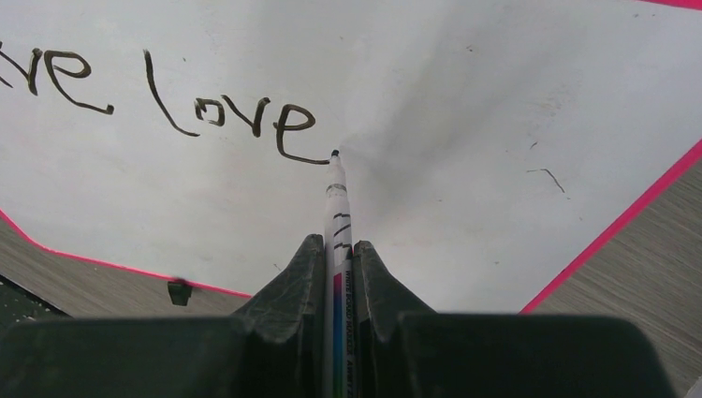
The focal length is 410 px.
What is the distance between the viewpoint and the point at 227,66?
173 millimetres

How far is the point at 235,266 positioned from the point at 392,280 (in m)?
0.24

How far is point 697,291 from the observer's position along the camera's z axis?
0.36 metres

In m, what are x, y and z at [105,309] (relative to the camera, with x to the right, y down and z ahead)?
(-0.247, 0.111, 0.403)

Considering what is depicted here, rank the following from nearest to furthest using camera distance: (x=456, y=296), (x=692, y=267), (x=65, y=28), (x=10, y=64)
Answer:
1. (x=65, y=28)
2. (x=10, y=64)
3. (x=456, y=296)
4. (x=692, y=267)

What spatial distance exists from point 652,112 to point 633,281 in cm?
27.2

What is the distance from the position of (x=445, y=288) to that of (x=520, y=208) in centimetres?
8.8

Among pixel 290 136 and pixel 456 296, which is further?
pixel 456 296

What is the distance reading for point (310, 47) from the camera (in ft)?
0.52

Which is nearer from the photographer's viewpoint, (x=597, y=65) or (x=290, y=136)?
(x=597, y=65)

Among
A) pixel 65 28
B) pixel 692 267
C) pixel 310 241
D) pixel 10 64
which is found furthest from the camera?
pixel 692 267

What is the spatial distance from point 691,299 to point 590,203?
0.27 metres

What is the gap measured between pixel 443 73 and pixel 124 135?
0.17 m

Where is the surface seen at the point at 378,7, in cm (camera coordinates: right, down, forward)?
(1.0, -6.8, 14.3)

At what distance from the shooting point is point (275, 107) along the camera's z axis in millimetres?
185

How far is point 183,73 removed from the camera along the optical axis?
0.591ft

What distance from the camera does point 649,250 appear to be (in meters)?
0.36

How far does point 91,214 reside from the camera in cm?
29.9

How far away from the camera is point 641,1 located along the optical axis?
0.423ft

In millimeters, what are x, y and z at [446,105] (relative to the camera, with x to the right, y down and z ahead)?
(40, -39, 169)

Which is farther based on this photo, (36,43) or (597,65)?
(36,43)

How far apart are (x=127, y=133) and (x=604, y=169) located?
241 millimetres

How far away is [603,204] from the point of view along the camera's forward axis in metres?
0.20
